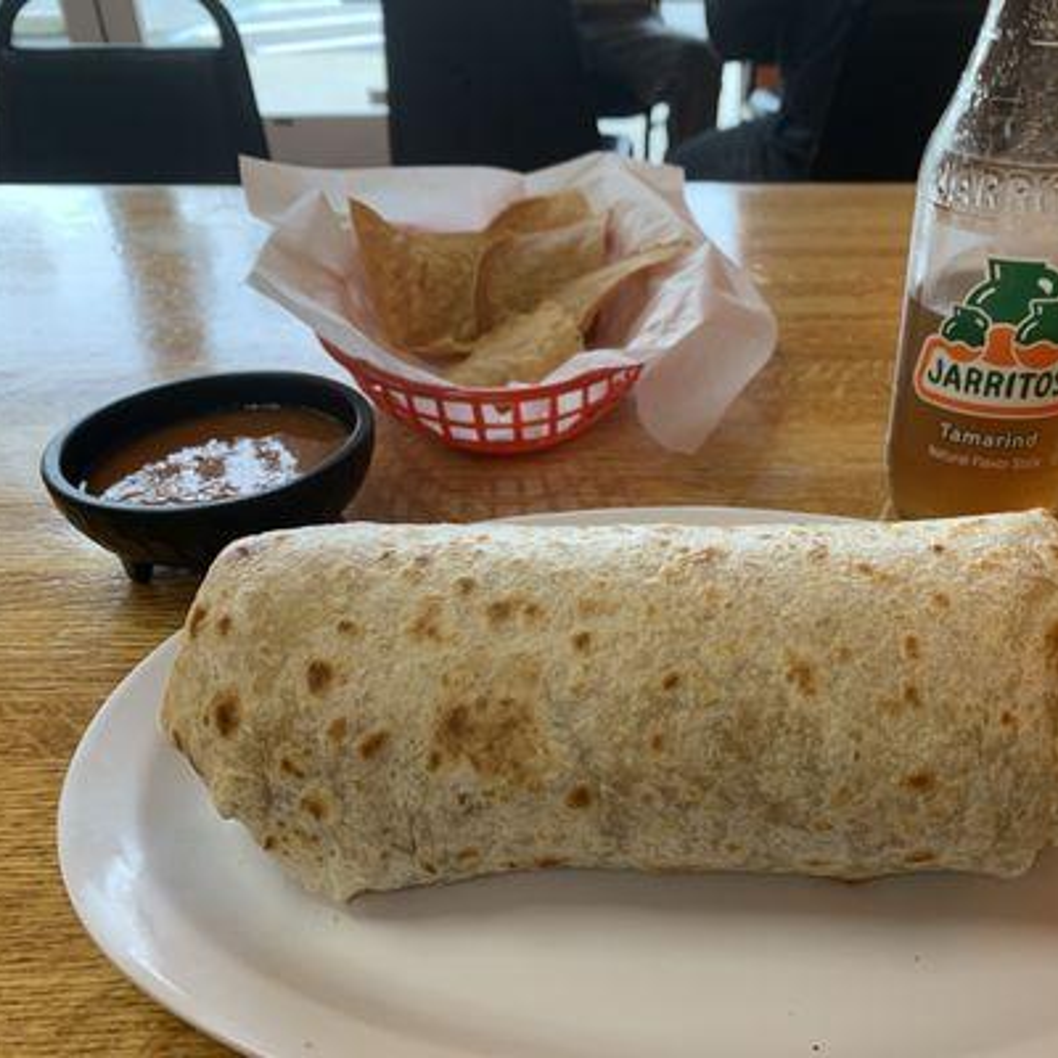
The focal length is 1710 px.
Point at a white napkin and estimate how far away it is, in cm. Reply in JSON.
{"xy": [638, 324], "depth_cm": 66.0}
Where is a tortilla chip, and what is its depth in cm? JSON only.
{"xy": [419, 279], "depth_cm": 65.1}
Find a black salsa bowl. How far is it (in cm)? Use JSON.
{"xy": [215, 517], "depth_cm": 51.9}
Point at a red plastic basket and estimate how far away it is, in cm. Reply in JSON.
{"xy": [493, 406], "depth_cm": 60.0}
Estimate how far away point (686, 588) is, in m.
0.450
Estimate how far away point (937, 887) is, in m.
0.447
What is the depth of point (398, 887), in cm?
44.4
